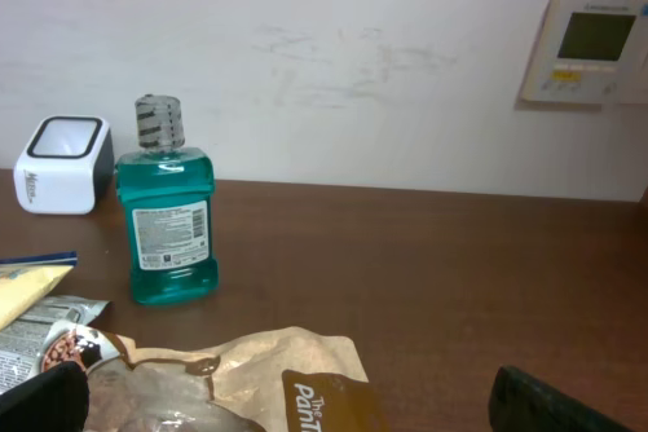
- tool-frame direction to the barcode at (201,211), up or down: down
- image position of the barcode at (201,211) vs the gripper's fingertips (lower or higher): higher
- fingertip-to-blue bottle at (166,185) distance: 25 centimetres
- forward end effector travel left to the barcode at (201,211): 25 centimetres
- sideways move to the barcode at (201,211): left: 7 centimetres
